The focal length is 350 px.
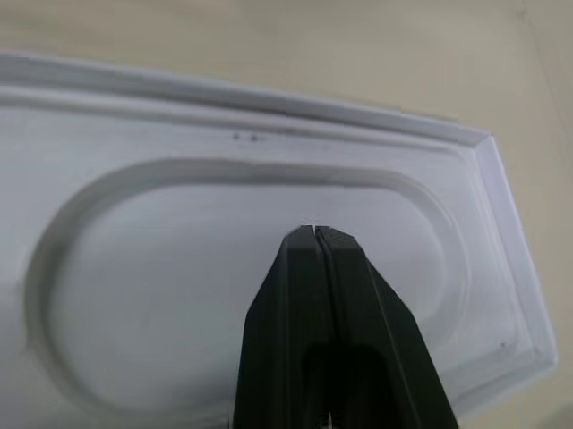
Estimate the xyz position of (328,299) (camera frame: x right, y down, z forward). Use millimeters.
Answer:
(9, 16, 66)

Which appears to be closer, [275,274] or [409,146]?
[275,274]

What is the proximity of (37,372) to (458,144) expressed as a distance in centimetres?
15.6

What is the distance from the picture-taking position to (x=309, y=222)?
0.346 feet

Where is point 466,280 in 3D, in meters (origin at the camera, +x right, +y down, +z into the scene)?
(0.066, 0.024, 0.125)

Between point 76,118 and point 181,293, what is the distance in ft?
0.154

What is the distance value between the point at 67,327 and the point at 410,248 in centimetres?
10.0

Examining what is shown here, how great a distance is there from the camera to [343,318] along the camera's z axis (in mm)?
62

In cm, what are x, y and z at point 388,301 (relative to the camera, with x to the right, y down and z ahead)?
(2.0, 1.7, 6.6)

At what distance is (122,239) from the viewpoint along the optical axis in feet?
0.269

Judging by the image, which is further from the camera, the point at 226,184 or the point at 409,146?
the point at 409,146

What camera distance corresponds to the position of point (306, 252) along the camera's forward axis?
75 mm

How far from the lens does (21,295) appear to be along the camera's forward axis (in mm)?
70

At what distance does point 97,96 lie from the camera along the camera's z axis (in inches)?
3.24

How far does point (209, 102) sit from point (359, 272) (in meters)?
0.061

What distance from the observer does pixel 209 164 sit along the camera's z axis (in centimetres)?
9.2

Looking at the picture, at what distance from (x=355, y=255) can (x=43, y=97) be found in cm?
7.6

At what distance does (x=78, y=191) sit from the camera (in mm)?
78

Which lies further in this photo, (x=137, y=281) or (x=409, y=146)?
(x=409, y=146)

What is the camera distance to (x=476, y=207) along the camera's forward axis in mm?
138

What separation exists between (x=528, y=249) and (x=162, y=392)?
13.9 centimetres
